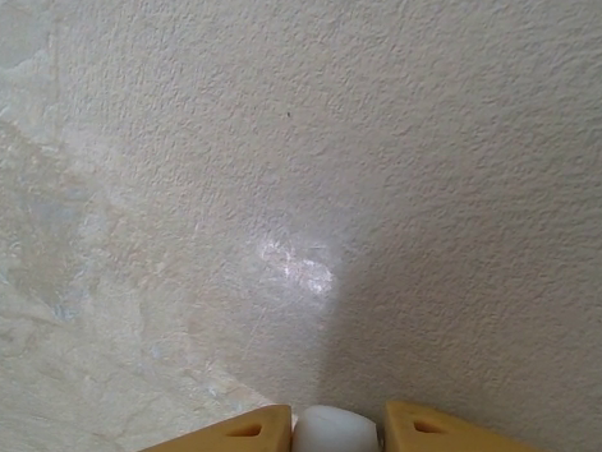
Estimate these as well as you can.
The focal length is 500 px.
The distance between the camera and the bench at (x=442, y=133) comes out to 3 inches.
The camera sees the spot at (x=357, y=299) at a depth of 3 inches.
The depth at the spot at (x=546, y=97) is 3 inches.
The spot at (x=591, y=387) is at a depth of 3 inches.
